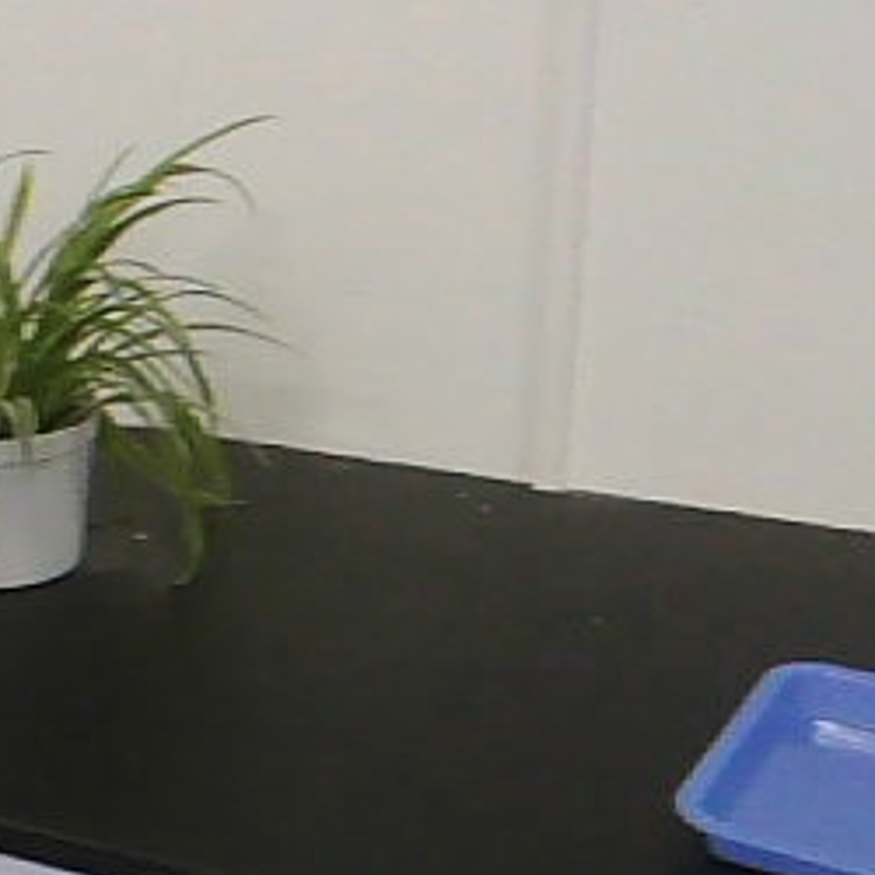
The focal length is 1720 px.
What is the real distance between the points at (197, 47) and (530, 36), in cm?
29.9
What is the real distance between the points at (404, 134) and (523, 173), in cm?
11.2
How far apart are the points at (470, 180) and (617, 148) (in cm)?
12.5
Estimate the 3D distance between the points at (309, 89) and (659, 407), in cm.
40.9
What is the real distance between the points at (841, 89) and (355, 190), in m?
0.41
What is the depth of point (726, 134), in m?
1.39
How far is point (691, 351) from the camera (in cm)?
145.2
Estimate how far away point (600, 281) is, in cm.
146.5
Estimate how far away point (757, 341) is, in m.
1.43
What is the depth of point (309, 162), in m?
1.52
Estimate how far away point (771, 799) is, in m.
1.07
